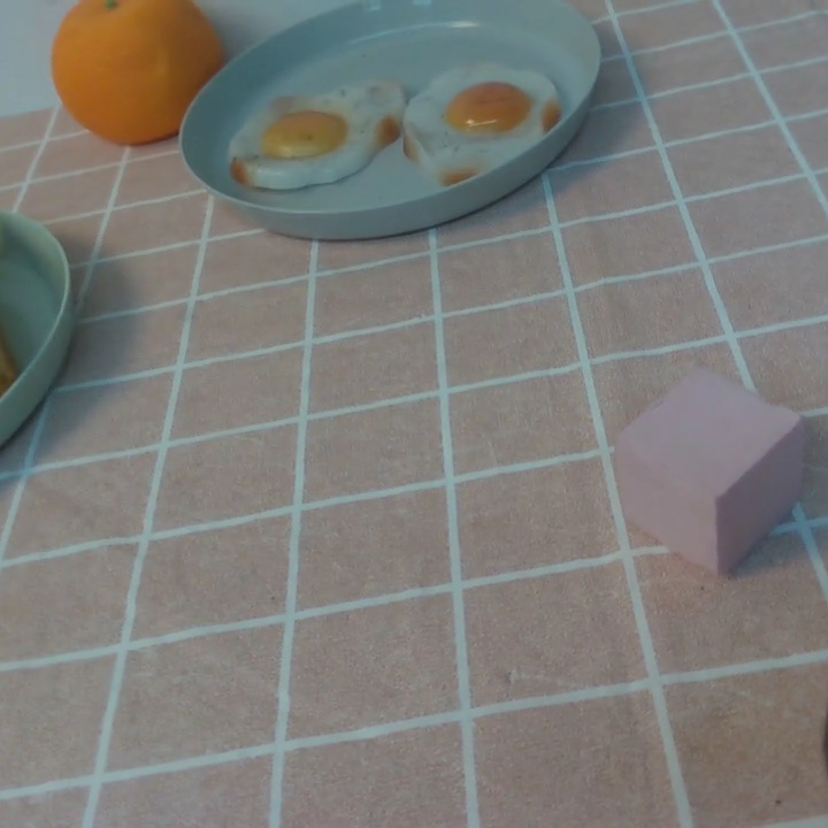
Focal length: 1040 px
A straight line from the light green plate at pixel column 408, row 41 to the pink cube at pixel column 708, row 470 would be 0.354 m long.
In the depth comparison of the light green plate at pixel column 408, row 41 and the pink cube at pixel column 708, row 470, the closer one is the pink cube.
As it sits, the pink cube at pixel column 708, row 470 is 0.038 m tall.
